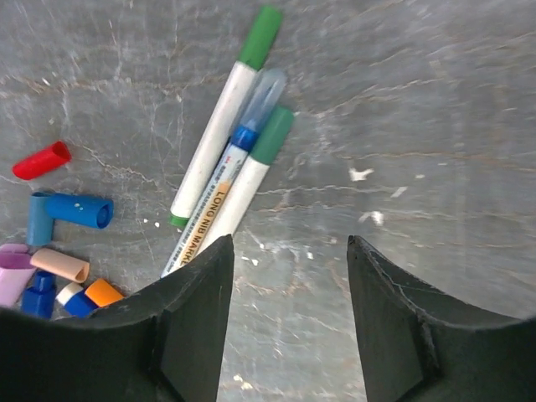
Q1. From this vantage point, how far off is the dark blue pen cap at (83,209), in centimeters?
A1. I'd estimate 19.8 centimeters.

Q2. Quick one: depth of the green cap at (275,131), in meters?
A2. The depth is 0.185 meters.

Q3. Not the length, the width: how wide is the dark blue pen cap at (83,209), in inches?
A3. Approximately 0.6 inches.

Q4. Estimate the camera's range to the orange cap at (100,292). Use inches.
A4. About 8.3 inches.

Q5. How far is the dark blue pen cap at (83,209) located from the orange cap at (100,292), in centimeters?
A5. That's roughly 5.1 centimeters.

